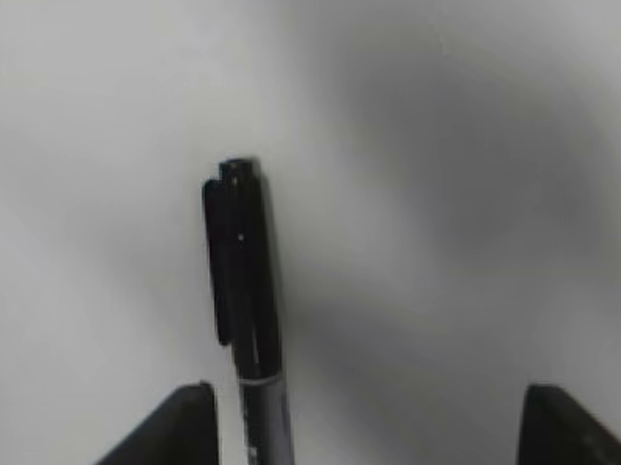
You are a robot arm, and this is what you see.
[request] How far do the fingertips need to slide left or right to match up with the pen at x=247, y=326? Use metres.
[reply] left by 0.026
